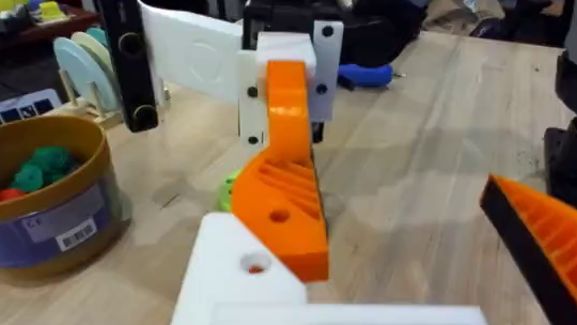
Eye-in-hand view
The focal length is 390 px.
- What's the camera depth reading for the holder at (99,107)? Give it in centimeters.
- 57.8 cm.
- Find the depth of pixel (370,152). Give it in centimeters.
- 50.4 cm.
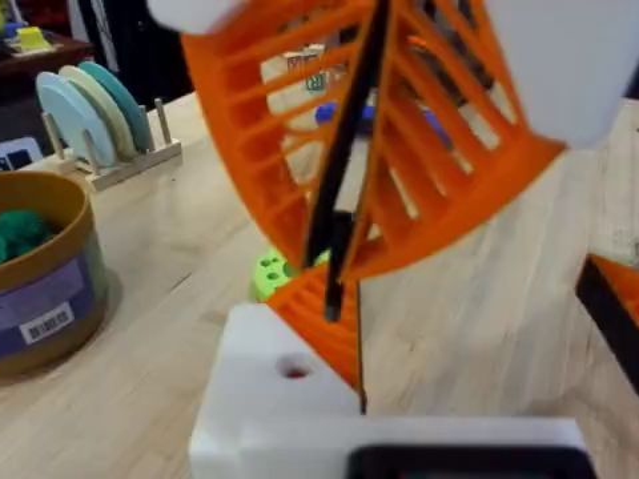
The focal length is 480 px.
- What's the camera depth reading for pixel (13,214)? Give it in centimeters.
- 39.4 cm.
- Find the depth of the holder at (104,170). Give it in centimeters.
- 58.4 cm.
